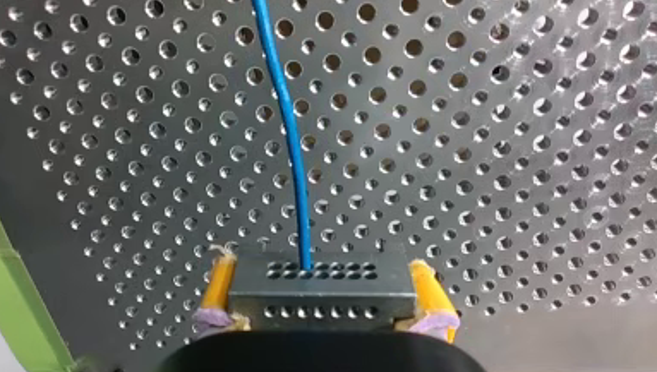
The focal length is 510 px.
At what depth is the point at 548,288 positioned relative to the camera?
0.317m

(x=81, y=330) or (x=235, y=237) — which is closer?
(x=235, y=237)

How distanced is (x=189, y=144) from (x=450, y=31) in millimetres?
148

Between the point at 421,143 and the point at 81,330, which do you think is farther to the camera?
the point at 81,330

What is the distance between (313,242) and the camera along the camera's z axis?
309 millimetres

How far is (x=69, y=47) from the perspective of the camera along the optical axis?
0.869 ft

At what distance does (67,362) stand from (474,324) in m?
0.286

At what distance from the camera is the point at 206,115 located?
275mm

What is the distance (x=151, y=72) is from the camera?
0.878 ft

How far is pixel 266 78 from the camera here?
26.4 cm

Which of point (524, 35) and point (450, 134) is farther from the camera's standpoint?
point (450, 134)

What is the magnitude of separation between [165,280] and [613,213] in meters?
0.269

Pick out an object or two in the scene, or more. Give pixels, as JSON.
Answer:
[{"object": "blue cable", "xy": [287, 126]}, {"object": "grey connector", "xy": [319, 302]}]

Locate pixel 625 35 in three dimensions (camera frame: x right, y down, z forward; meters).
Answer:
(0.139, -0.071, 0.248)

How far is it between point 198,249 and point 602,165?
23.5 cm

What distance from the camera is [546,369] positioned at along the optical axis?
0.347 m

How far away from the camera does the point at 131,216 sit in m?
0.307

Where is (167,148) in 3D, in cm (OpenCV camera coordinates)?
(-8.9, -2.1, 28.5)
